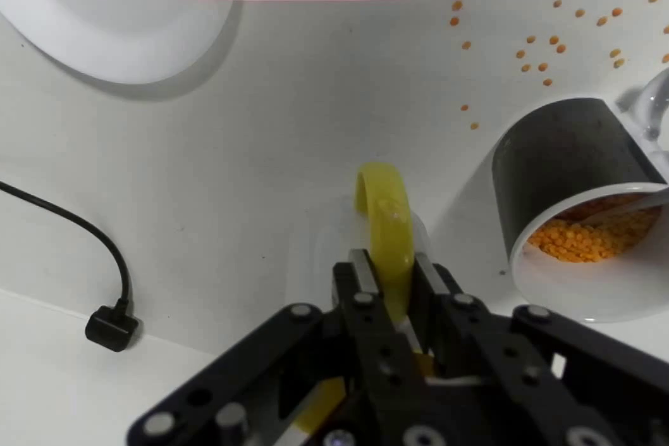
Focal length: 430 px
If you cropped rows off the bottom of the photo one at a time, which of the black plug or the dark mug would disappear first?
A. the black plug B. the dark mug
A.
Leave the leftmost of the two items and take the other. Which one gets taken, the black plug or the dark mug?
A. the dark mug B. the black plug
A.
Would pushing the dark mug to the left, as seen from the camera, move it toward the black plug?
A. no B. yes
B.
